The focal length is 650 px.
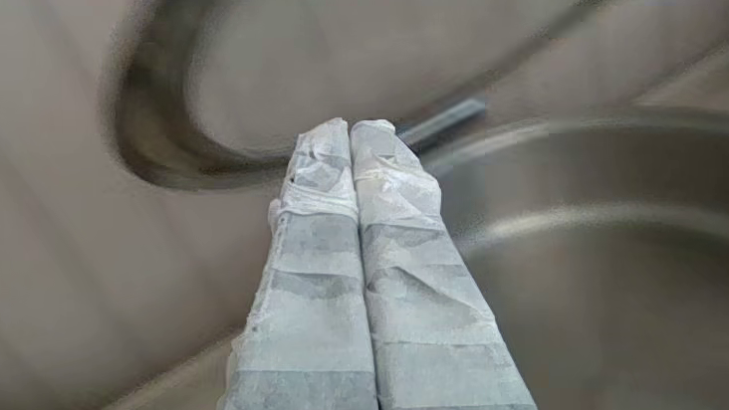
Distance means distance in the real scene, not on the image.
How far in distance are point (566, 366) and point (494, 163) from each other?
0.137 meters

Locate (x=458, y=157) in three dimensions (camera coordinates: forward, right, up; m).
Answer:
(0.439, 0.062, 0.032)

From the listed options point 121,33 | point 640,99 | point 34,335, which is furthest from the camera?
point 640,99

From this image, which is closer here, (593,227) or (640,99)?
(593,227)

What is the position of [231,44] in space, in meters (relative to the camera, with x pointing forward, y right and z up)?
(0.411, -0.087, 0.106)

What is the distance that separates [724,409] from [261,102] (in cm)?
33.3

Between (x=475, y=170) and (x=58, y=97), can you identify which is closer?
(x=58, y=97)

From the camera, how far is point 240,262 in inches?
19.27

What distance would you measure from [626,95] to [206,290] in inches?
14.93

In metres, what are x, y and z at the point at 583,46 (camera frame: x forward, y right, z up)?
(0.519, 0.170, 0.125)

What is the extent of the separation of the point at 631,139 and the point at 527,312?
0.130m

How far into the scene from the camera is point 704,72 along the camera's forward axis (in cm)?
56.3

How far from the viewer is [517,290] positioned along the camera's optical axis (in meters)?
0.450

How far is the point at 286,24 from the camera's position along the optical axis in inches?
16.55

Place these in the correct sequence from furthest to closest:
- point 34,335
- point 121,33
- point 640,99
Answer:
point 640,99 → point 34,335 → point 121,33

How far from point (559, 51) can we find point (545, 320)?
0.694 ft

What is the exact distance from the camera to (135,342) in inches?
18.95

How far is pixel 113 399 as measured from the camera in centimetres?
49.2

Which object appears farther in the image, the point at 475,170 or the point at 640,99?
the point at 640,99

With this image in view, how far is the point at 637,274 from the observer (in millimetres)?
440

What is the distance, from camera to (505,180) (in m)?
0.448

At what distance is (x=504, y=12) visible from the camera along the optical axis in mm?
490

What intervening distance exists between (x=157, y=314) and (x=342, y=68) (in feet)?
0.757
